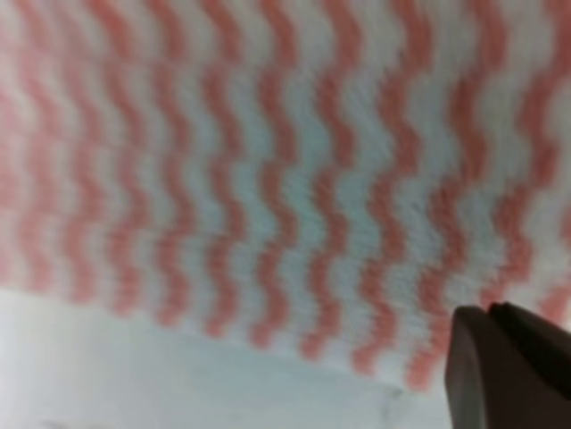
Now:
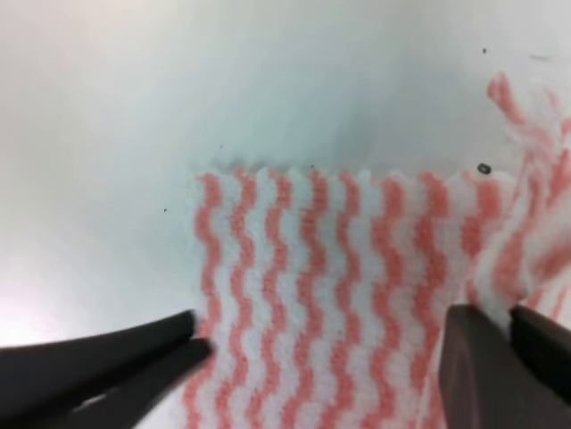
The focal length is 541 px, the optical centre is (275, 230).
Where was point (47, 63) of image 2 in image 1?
out of view
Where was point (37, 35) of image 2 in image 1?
out of view
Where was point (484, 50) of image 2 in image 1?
out of view
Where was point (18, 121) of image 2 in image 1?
out of view
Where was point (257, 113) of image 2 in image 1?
out of view
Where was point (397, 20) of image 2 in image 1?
out of view
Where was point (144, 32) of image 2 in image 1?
out of view
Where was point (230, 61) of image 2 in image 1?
out of view
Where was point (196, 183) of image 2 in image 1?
out of view
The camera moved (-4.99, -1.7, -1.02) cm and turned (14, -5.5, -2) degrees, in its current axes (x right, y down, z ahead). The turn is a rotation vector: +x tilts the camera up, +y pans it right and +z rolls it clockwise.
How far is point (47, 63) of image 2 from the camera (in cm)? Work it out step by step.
In image 1: out of view, so can't triangulate
Depth by eye ≈ 24.4 cm
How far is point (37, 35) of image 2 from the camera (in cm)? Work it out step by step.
In image 1: out of view, so can't triangulate
Depth by eye ≈ 24.7 cm
